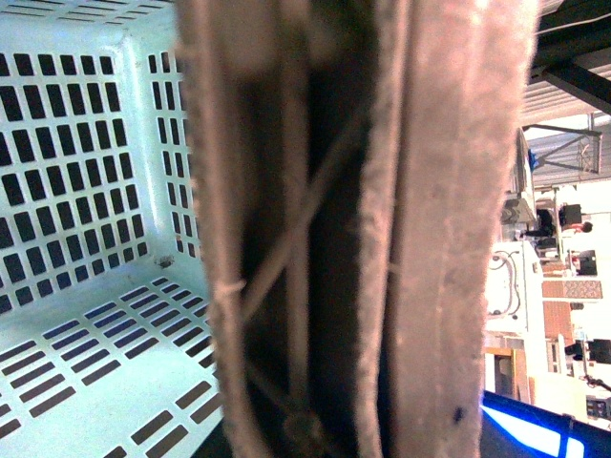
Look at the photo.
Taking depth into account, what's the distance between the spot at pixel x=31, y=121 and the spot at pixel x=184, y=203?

0.115 m

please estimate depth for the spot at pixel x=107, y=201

0.301 m

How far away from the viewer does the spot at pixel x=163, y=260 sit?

0.343 m

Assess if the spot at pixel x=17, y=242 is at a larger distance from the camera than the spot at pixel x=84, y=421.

yes

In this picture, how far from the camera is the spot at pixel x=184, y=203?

0.312 m

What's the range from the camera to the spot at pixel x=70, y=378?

0.244 m

